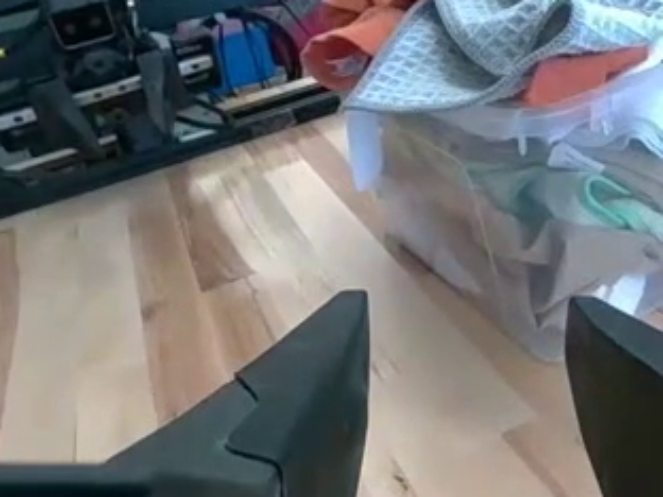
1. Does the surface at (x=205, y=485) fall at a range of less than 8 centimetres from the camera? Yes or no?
Yes.
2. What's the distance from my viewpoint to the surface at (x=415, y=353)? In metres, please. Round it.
It's roughly 0.40 metres from the lens.
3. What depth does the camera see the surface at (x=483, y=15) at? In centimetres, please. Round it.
Maybe 30 centimetres.
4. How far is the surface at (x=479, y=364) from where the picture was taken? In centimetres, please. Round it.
The camera is 38 centimetres from the surface at (x=479, y=364).
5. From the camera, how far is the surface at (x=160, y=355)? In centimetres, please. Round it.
The surface at (x=160, y=355) sits about 46 centimetres away.
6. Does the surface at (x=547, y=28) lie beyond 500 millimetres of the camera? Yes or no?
No.
